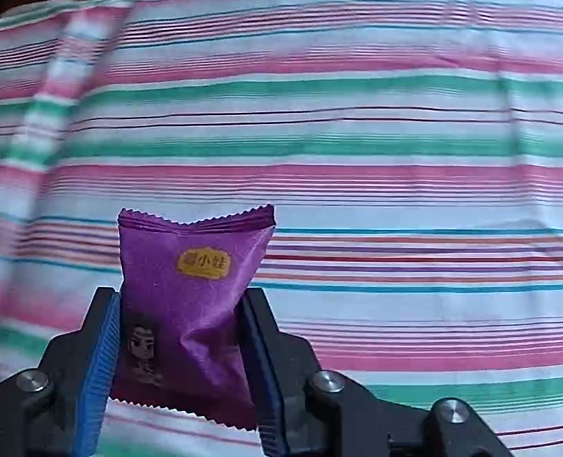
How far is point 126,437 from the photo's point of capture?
7.43 inches

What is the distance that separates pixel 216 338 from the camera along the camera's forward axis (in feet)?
0.362

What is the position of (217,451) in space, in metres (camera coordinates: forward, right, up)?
(0.184, -0.025, -0.106)

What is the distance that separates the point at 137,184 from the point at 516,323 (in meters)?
0.229

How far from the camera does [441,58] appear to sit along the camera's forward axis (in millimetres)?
257

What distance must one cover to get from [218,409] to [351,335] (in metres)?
0.106

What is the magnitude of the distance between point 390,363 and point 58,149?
0.261 meters

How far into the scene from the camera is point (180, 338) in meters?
0.106

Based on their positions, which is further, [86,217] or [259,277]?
[86,217]

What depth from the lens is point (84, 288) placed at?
225 mm

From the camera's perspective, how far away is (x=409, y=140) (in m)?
0.238

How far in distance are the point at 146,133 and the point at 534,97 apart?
26.0 cm

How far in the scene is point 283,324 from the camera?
0.207 metres

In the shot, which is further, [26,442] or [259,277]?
[259,277]

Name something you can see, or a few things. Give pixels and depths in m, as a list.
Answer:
- striped cloth (431, 152): 0.233 m
- purple snack packet (188, 313): 0.109 m

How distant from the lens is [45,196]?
260 millimetres

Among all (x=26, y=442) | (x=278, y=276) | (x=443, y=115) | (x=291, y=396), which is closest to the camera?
(x=26, y=442)

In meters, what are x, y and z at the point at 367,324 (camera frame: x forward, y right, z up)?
(0.203, 0.043, -0.047)
